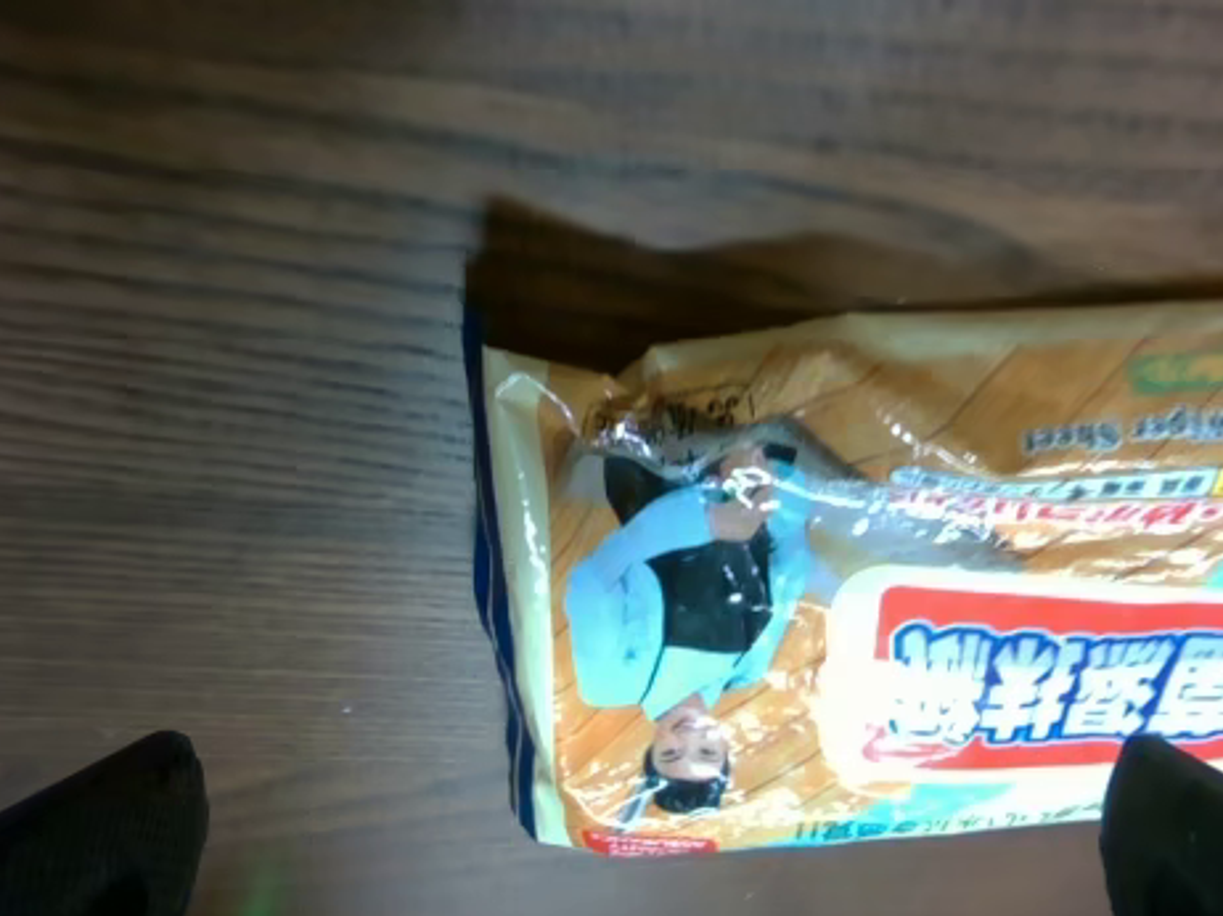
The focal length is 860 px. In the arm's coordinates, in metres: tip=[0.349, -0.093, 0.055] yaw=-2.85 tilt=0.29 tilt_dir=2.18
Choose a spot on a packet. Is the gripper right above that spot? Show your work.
Packet: at (904, 551)
Where the gripper would land: (607, 509)
Error right in the image: about 0.046 m
Error up in the image: about -0.010 m
Image right, in the arm's axes = (cos(yaw), sin(yaw)) = (cos(-2.85), sin(-2.85)) = (-0.958, -0.287)
Image up, in the arm's axes = (-sin(yaw), cos(yaw)) = (0.287, -0.958)
Move = error right * image right + error up * image up = 0.046 * (-0.958, -0.287) + (-0.010) * (0.287, -0.958) = (-0.047, -0.004) m
Goal = tip + move = (0.349, -0.093) + (-0.047, -0.004) = (0.302, -0.097) m
Distance to move = sqrt((-0.047)^2 + (-0.004)^2) = 0.047 m
Lined up (within 0.02 m)? 0.047 >= 0.02, so no
